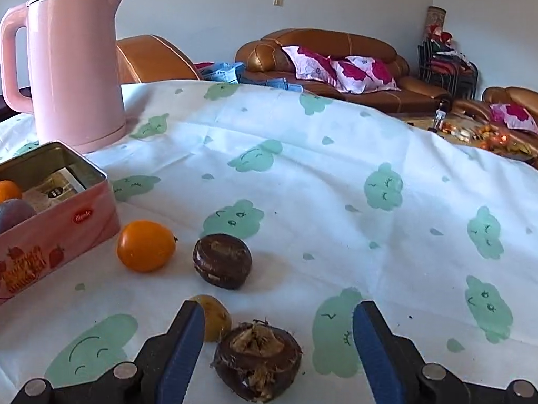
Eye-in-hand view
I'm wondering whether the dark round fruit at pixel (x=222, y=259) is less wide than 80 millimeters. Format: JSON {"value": true}
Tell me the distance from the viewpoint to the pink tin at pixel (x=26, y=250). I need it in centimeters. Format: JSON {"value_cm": 17.5}
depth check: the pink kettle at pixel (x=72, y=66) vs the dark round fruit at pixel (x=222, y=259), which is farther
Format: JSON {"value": "pink kettle"}
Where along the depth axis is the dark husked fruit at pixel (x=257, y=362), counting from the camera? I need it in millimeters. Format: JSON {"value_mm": 140}
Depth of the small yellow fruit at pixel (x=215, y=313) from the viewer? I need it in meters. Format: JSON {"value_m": 0.166}
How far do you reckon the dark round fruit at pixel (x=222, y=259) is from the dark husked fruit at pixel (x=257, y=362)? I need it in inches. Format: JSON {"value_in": 3.1}
